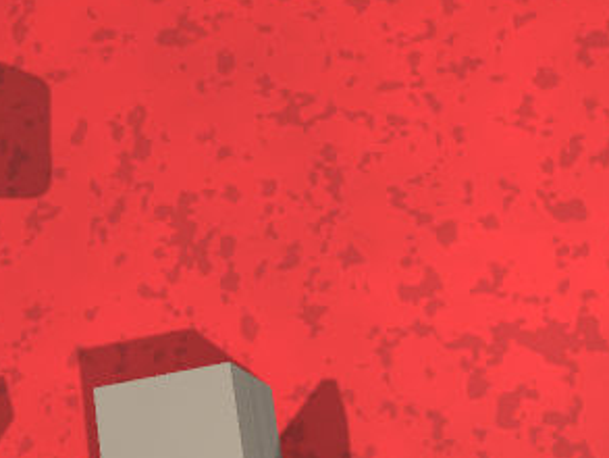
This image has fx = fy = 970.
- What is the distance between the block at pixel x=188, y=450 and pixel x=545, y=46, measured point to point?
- 15.5 centimeters
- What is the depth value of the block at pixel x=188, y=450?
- 22.0 centimeters
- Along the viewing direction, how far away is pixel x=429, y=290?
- 26.8 centimeters
